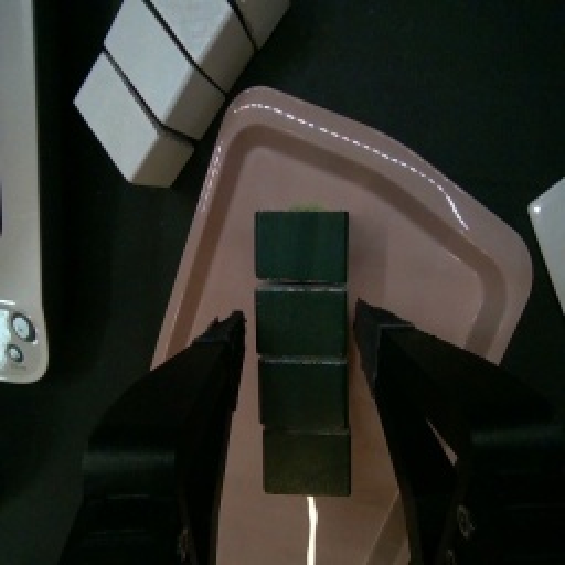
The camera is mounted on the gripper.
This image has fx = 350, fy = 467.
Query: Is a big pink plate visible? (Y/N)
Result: Y
